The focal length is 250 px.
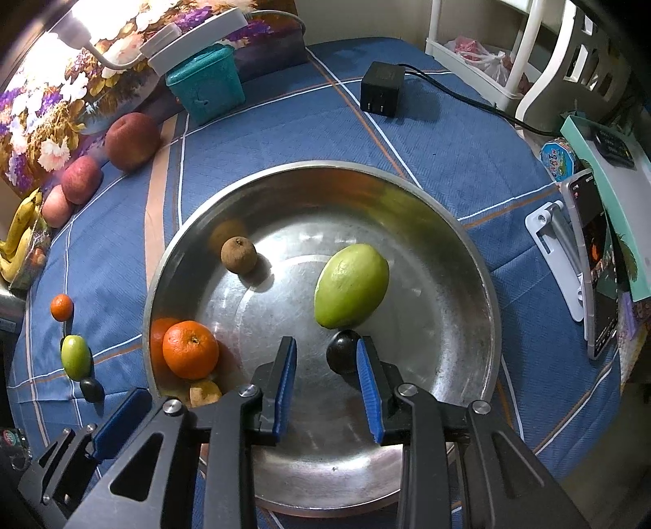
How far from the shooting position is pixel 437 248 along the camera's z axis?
154 millimetres

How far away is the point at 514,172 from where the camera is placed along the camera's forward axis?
184 millimetres

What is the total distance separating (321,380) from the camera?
0.155 metres

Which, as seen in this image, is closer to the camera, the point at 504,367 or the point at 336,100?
the point at 504,367

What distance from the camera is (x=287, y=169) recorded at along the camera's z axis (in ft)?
0.534

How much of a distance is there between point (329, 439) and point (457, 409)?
10.4 centimetres

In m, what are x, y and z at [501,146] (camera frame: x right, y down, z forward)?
(0.196, -0.148, 0.195)

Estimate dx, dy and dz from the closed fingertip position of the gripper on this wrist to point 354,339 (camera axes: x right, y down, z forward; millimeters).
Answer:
(16, -2, 11)

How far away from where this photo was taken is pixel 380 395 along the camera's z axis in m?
0.076

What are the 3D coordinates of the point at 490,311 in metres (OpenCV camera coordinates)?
(0.099, 0.019, 0.124)

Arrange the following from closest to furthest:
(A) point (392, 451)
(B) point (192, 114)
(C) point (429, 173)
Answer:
(A) point (392, 451) < (C) point (429, 173) < (B) point (192, 114)

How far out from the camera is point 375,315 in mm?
163

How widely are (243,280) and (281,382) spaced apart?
10.8cm

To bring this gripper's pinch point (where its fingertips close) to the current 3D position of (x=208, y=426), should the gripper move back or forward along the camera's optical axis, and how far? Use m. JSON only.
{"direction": "back", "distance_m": 0.065}

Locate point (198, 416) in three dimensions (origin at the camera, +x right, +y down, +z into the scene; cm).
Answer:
(-4.3, 4.6, 6.7)

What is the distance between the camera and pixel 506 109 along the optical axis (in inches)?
9.38

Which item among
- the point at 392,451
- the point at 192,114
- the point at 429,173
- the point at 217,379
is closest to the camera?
the point at 392,451

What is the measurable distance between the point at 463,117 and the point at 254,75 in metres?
0.283

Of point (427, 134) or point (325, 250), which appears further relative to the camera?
point (427, 134)

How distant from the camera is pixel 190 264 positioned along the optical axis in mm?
165

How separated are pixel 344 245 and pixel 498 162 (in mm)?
190

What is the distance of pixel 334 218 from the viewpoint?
18.0 cm

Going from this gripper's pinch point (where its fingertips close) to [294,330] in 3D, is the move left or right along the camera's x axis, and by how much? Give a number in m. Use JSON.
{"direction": "left", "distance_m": 0.021}

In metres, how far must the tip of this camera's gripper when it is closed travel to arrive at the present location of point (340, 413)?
0.056

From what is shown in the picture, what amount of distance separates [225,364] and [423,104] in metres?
0.324

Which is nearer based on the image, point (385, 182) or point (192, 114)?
point (385, 182)

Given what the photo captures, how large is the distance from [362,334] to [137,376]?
0.649 feet
